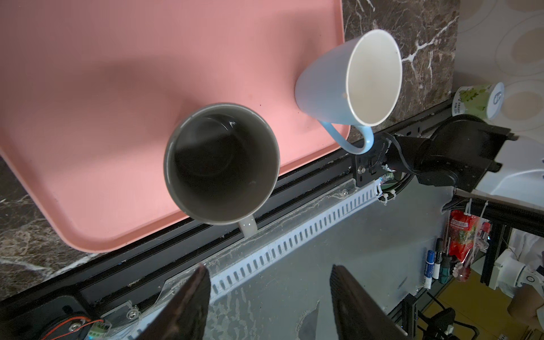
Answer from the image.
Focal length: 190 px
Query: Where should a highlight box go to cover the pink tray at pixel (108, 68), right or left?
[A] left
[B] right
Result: A
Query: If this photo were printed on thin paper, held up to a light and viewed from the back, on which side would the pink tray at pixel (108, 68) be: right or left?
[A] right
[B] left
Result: A
